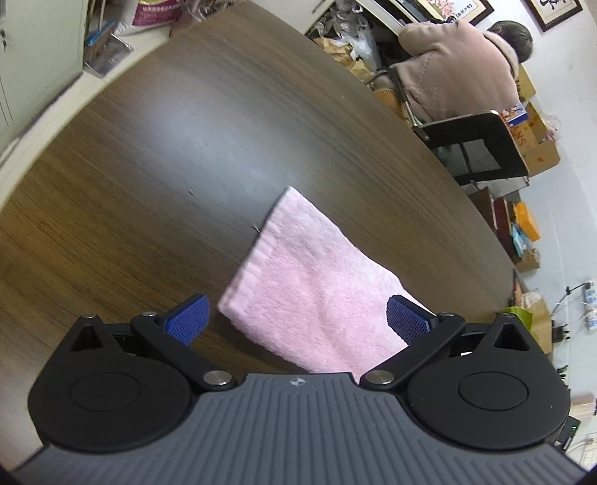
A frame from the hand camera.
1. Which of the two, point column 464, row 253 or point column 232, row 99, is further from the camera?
point column 464, row 253
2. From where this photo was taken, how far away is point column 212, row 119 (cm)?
23.9 cm
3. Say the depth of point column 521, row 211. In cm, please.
121.6 cm
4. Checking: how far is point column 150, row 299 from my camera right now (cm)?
16.6 cm
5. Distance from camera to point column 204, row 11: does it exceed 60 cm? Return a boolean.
true
